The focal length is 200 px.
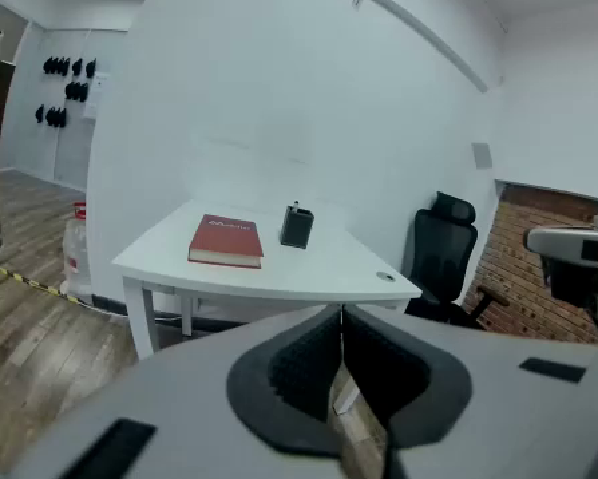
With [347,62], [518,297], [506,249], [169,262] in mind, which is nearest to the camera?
[169,262]

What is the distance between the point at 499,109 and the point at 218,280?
6.746 ft

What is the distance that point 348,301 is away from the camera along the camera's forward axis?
49.8 centimetres

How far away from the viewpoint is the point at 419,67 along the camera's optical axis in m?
0.799

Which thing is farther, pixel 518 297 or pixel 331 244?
pixel 518 297

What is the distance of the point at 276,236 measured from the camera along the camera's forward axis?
2.412 ft

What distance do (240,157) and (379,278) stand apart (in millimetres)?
746

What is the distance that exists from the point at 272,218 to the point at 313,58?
0.787 m

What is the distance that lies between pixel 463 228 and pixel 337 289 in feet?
3.897

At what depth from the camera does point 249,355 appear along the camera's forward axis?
69 millimetres

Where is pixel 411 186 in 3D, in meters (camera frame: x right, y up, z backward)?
(0.689, 0.317, -1.088)

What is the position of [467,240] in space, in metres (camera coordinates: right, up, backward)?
(1.139, -0.042, -1.096)

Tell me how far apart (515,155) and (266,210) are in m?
1.710

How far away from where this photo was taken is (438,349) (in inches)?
2.27

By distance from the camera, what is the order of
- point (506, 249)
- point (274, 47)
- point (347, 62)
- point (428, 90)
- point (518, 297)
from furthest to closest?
point (506, 249) → point (518, 297) → point (428, 90) → point (347, 62) → point (274, 47)

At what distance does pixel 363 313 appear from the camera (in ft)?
0.322

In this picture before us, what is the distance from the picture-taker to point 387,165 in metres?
1.002

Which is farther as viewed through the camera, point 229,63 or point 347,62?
point 347,62

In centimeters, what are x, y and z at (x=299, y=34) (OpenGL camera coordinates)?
(-4.6, 93.4, -65.5)

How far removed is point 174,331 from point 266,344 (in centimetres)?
130.6

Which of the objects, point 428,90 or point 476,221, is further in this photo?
point 476,221

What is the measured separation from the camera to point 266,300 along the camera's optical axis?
1.443ft

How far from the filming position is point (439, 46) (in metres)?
0.739
